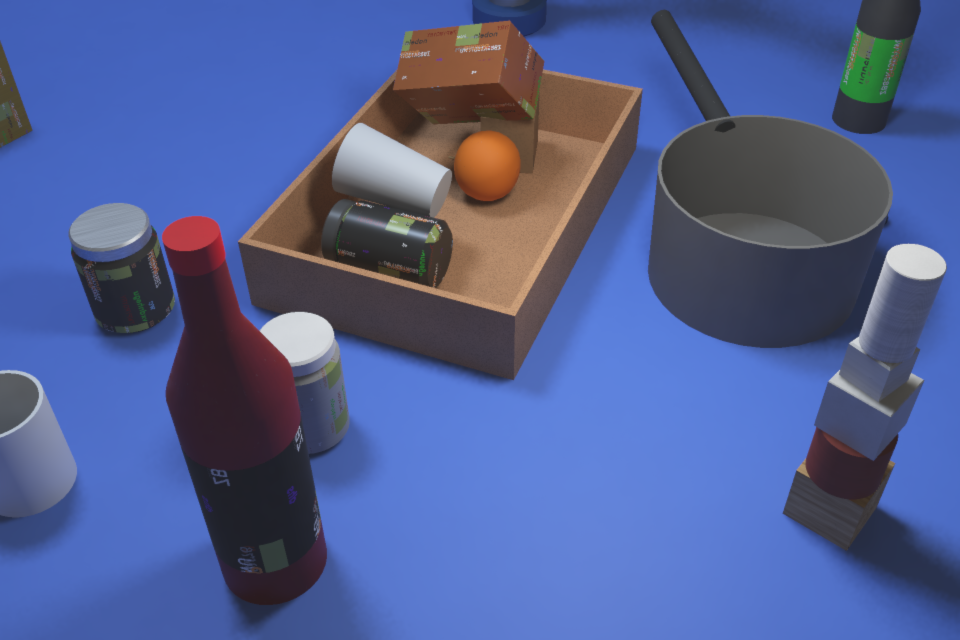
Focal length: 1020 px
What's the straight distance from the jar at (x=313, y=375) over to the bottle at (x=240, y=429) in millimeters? 168mm
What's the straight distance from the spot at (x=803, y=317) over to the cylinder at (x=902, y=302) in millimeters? 269mm
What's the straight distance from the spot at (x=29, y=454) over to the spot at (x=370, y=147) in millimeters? 390mm
